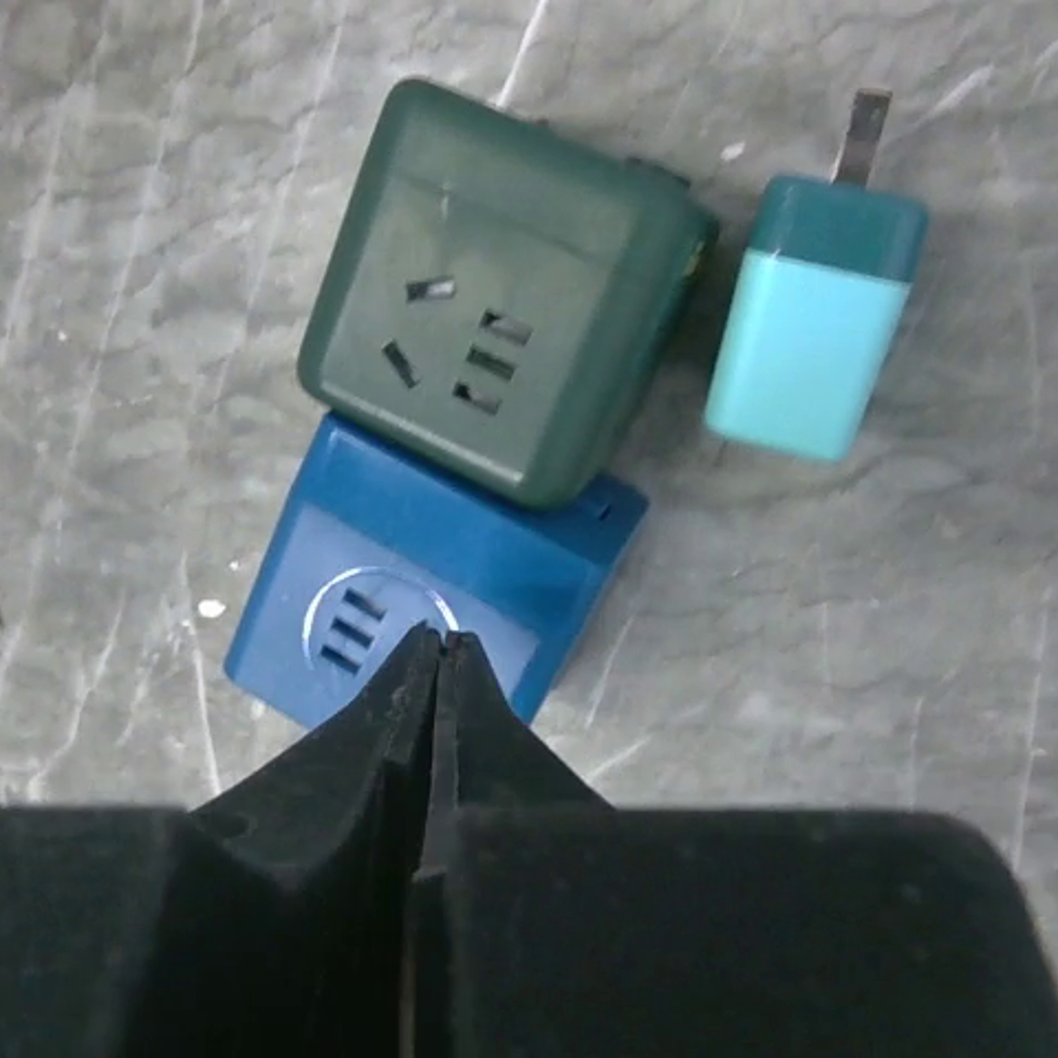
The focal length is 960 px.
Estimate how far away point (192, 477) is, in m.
0.252
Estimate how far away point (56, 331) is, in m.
0.253
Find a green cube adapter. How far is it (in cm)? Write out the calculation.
Position in the image: (834, 247)
Edge pixels: (749, 249), (906, 293)
Apparent size = √((906 − 749)² + (293 − 249)²) = 163 px
Real size ≈ 2.6 cm
Distance = focal length × real size ÷ apparent size = 960 × 2.6 ÷ 163 = 15.3 cm
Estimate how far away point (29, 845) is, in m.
0.032
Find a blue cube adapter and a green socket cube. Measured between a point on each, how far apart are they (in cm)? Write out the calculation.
Blue cube adapter: at (400, 552), depth ≈ 17.0 cm
Green socket cube: at (521, 243), depth ≈ 15.2 cm
Gap in the image plane ≈ 5.4 cm
Depth gap = 17.0 − 15.2 = 1.8 cm
Total distance = √(gap in the image plane² + depth gap²) = √(5.4² + 1.8²) = 5.7 cm
